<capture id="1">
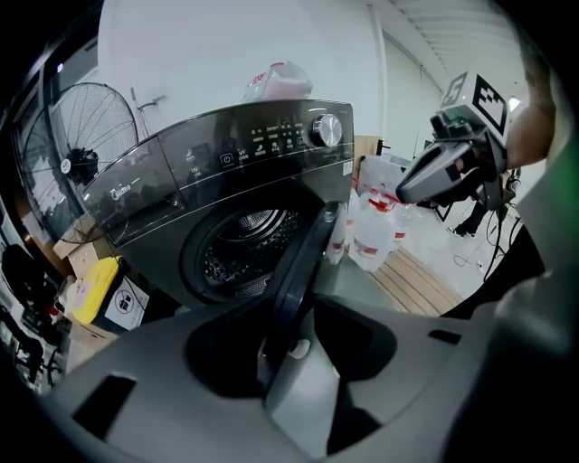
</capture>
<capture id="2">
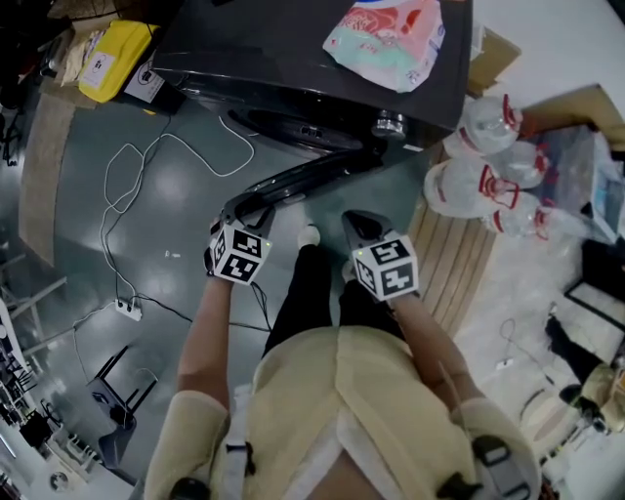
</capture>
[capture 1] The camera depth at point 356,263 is 90.5 cm.
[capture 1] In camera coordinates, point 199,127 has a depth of 14.6 cm.
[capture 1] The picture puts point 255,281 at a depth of 49.6 cm.
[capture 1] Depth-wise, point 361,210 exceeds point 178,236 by 59.3 cm.
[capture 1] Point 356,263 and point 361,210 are 38.1 cm apart.
